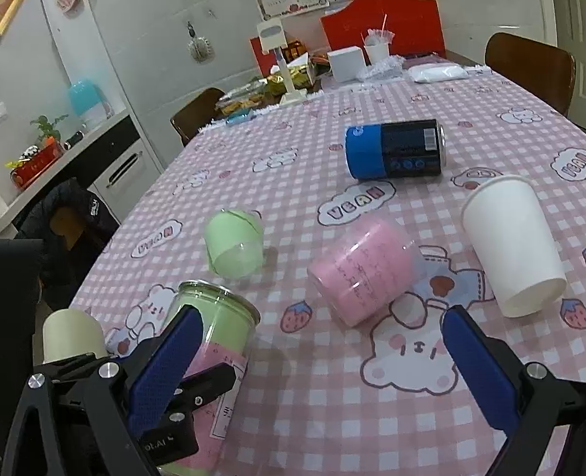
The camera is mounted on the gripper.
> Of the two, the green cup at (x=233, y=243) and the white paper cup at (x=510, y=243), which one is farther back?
The green cup is the more distant one.
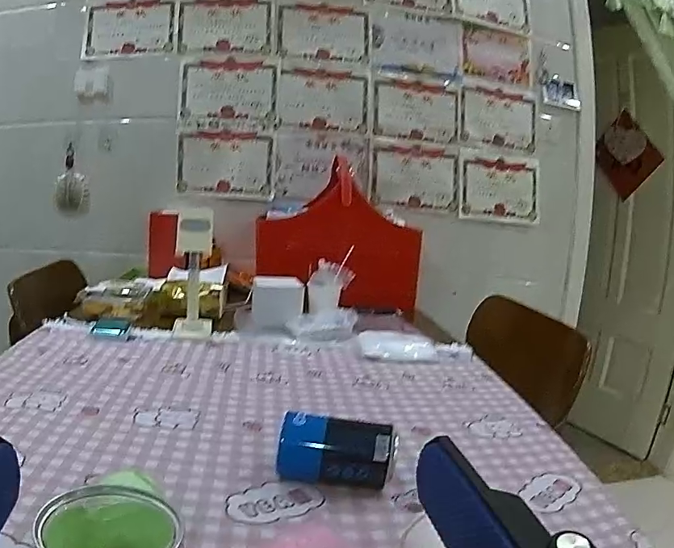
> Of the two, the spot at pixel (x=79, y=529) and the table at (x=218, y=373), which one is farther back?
The table at (x=218, y=373) is the more distant one.
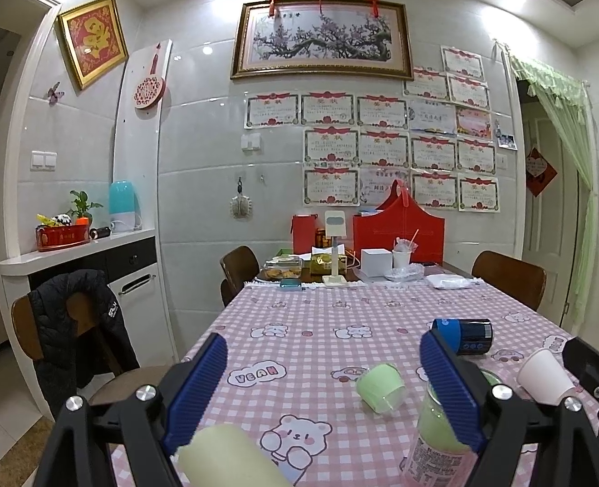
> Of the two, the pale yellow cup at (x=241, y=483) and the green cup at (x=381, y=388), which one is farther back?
The green cup is the more distant one.
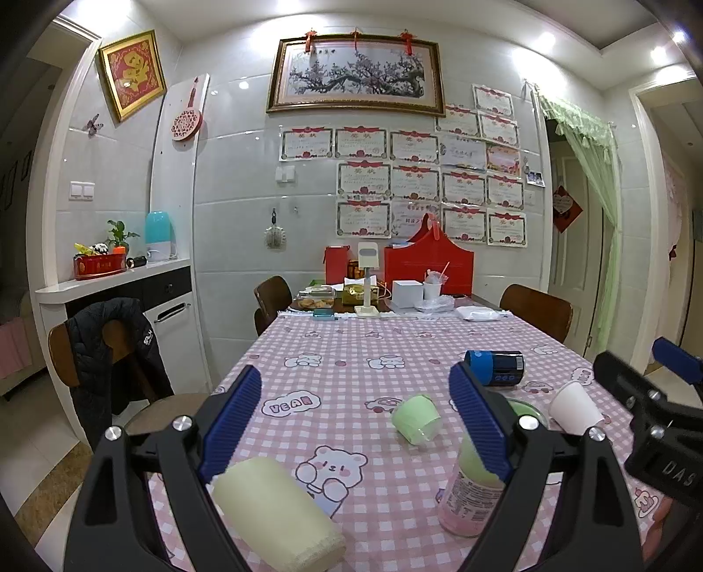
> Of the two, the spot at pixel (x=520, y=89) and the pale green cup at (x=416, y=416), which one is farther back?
The spot at pixel (x=520, y=89) is the more distant one.
